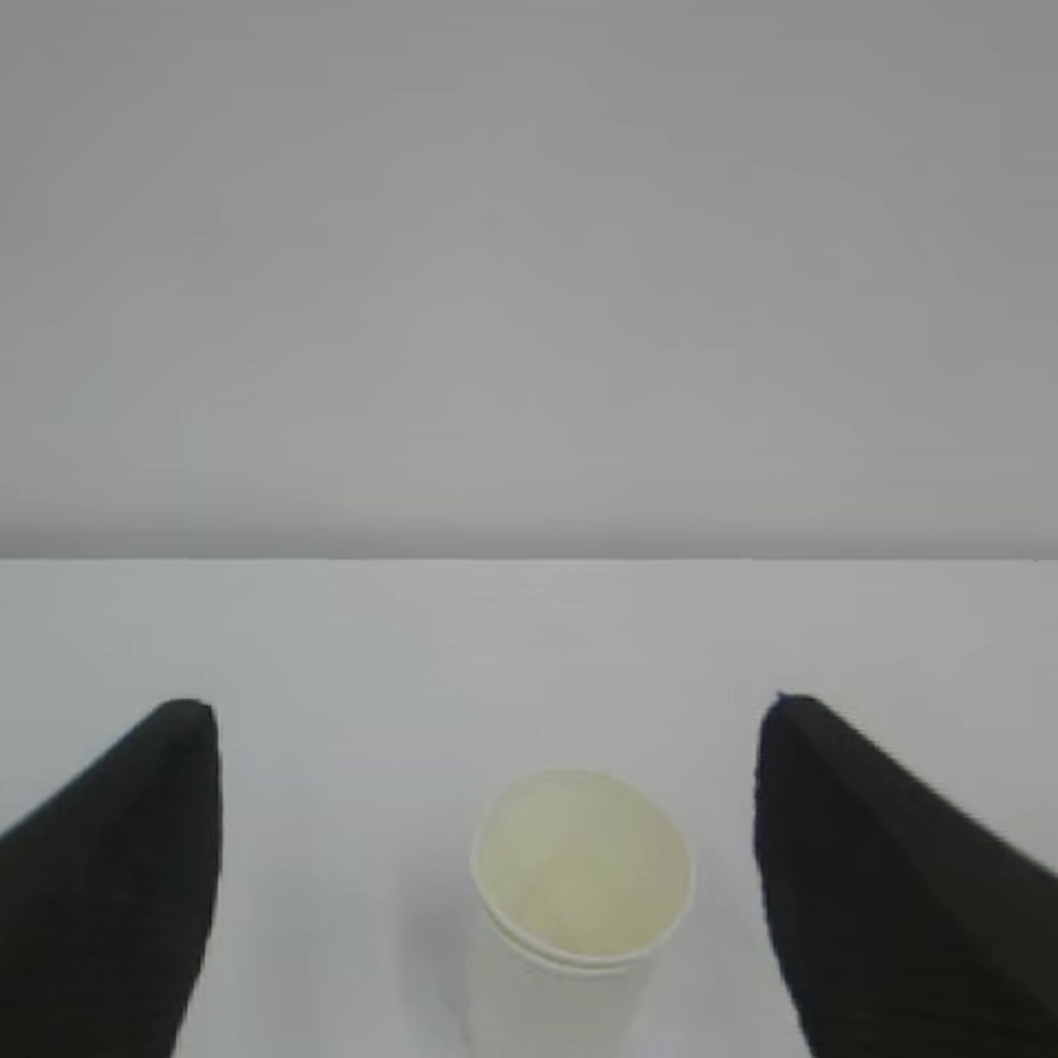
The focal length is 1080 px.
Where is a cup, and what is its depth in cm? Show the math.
Location: (585, 871)
Edge pixels: (483, 913), (684, 913)
Span in the image = 684 - 483 = 201 px
Actual span ≈ 6.1 cm
Depth = focal length * actual span / span in the image = 1080 * 6.1 / 201 = 32.8 cm
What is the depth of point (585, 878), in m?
0.364
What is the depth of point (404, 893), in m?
0.413
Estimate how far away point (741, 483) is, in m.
0.631
